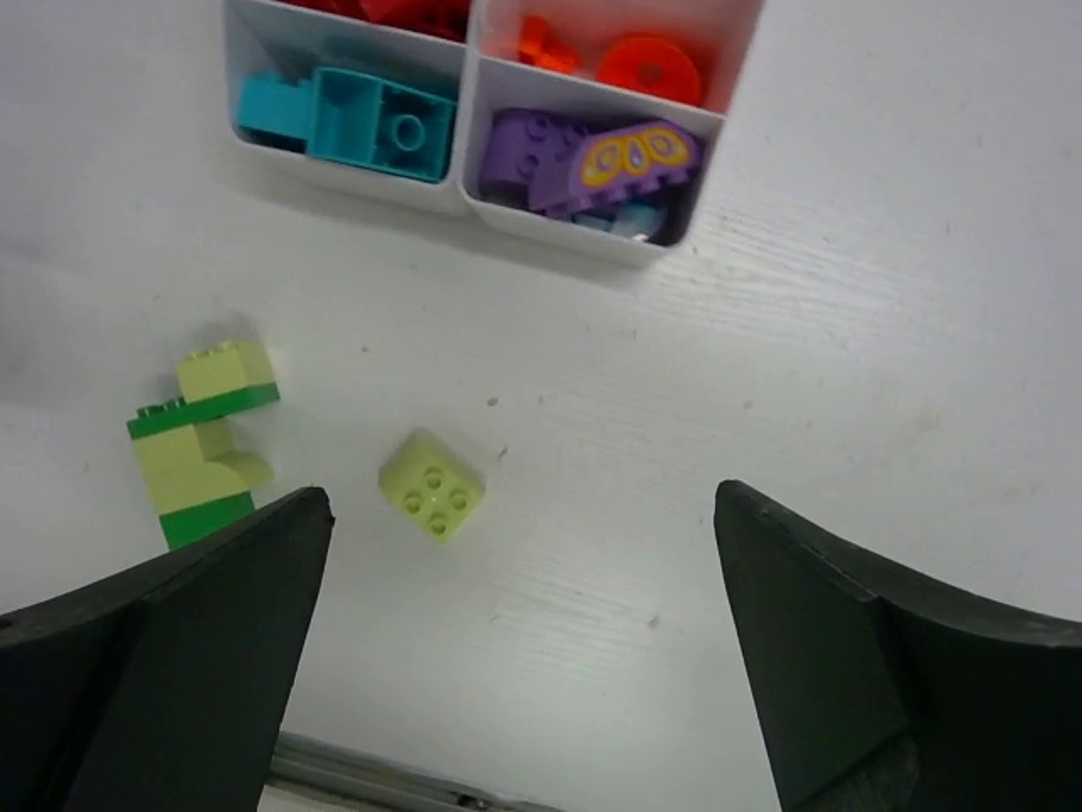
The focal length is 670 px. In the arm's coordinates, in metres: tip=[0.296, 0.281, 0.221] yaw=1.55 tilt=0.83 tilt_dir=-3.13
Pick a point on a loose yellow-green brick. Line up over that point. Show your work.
Loose yellow-green brick: at (435, 482)
Spot straight below the gripper: (547, 432)
Error right in the image: about -0.055 m
Error up in the image: about -0.023 m
Image right, in the arm's axes = (cos(yaw), sin(yaw)) = (cos(1.55), sin(1.55)) = (0.021, 1.000)
Image up, in the arm's axes = (-sin(yaw), cos(yaw)) = (-1.000, 0.021)
Move = error right * image right + error up * image up = -0.055 * (0.021, 1.000) + (-0.023) * (-1.000, 0.021) = (0.022, -0.055) m
Goal = tip + move = (0.296, 0.281) + (0.022, -0.055) = (0.318, 0.226) m
Length of the move = sqrt(0.022^2 + (-0.055)^2) = 0.059 m
Lined up before the move (within 0.02 m)? 0.059 >= 0.02, so no
